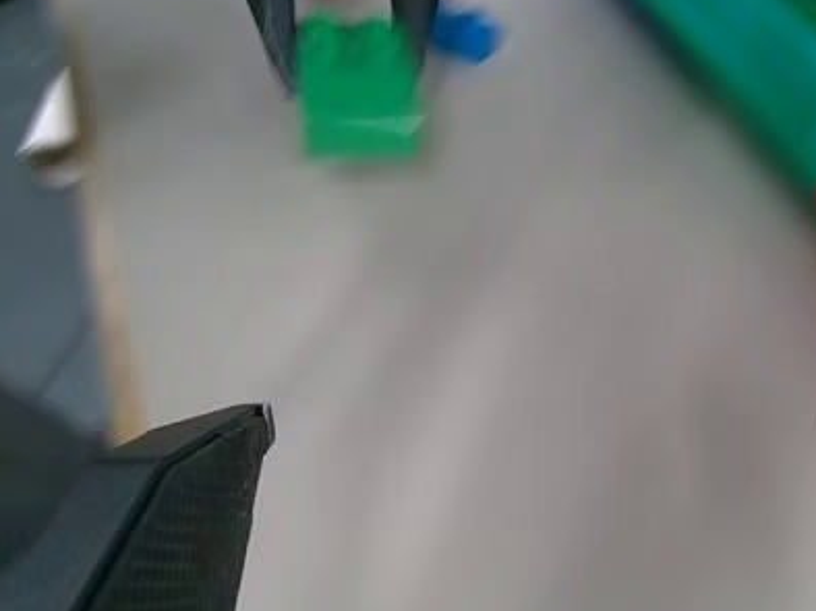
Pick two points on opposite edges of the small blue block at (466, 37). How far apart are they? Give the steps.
Physical span ≈ 1.9 cm
Opposite edges: (461, 59), (473, 9)
Span in the image = √((473 - 461)² + (59 - 9)²) = 51 px
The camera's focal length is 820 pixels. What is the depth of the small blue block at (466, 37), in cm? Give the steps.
Depth = focal length · physical span / span in the image = 820 · 1.9 / 51 = 30.5 cm
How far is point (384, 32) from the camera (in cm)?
26.2
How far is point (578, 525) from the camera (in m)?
0.179
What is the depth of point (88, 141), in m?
0.253
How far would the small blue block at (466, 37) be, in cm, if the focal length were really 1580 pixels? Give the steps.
Depth = focal length · physical span / span in the image = 1580 · 1.9 / 51 = 58.9 cm
